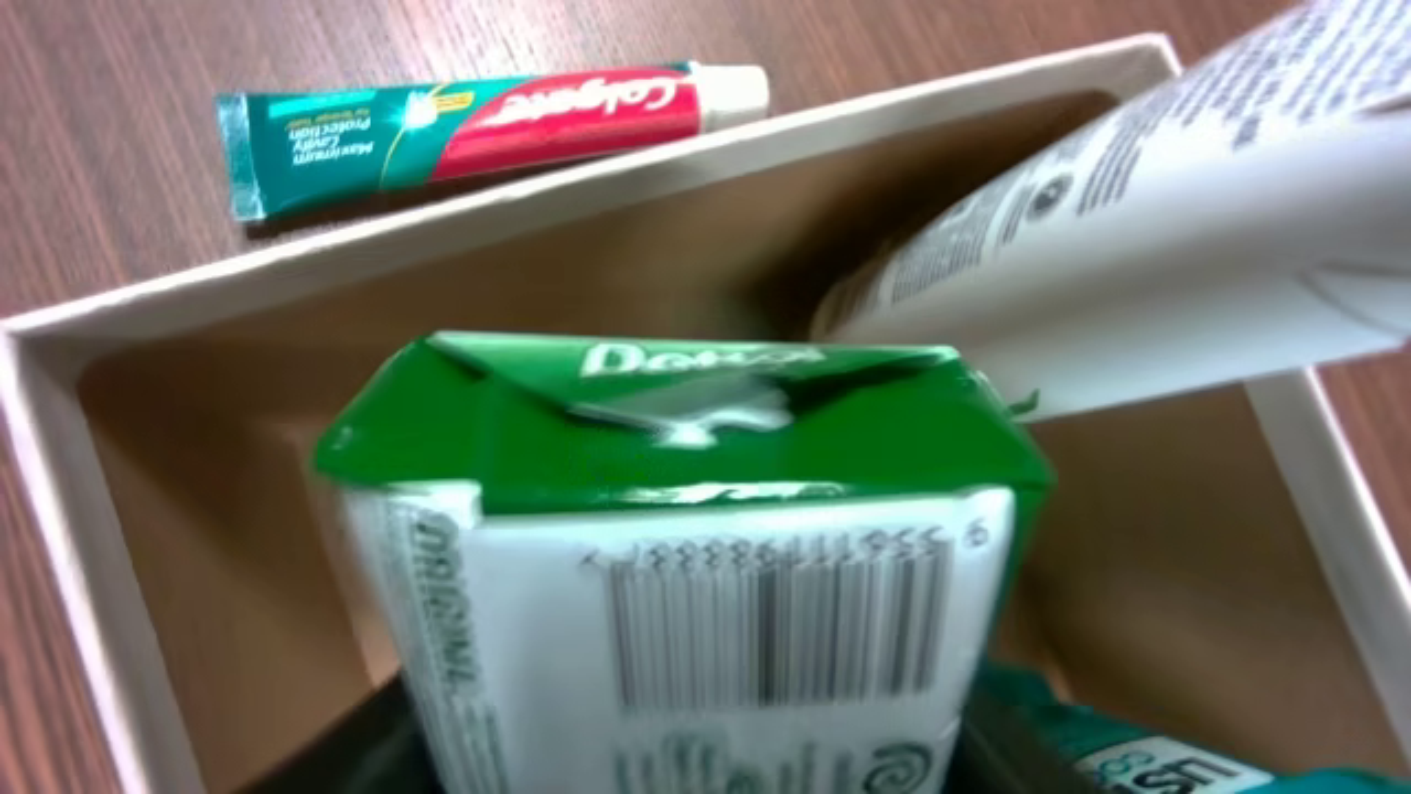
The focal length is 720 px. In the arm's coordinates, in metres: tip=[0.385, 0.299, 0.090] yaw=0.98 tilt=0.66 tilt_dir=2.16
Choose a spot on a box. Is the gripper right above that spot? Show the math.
Box: at (1207, 614)
Where the gripper would land: (697, 657)
Offset right in the image ≈ 0.131 m
Offset up in the image ≈ -0.003 m
Image right, in the arm's axes = (cos(yaw), sin(yaw)) = (cos(0.98), sin(0.98)) = (0.557, 0.830)
Image up, in the arm's axes = (-sin(yaw), cos(yaw)) = (-0.830, 0.557)
Move = offset right × image right + offset up × image up = 0.131 × (0.557, 0.830) + (-0.003) × (-0.830, 0.557) = (0.075, 0.107) m
Target = tip + move = (0.385, 0.299) + (0.075, 0.107) = (0.460, 0.406) m
Distance to move = √(0.075² + 0.107²) = 0.131 m
Lined up (within 0.02 m)? 0.131 ≥ 0.02, so no
